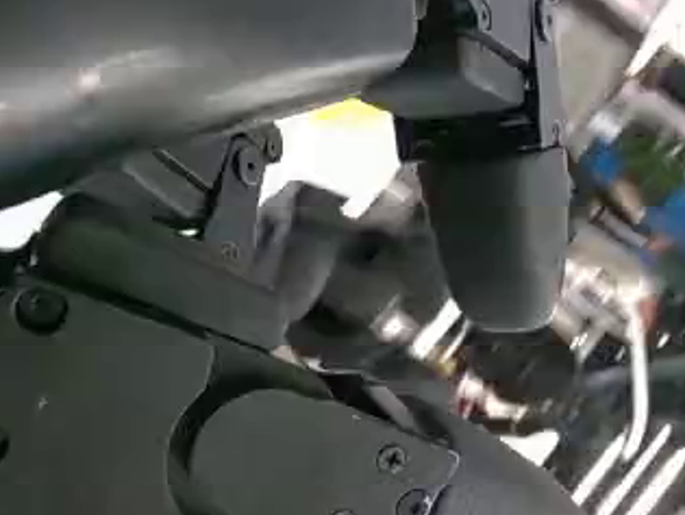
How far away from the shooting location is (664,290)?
19.851ft

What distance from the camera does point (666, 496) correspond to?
5.498 m

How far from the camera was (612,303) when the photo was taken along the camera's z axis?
569.5 centimetres

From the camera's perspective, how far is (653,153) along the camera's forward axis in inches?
227.78
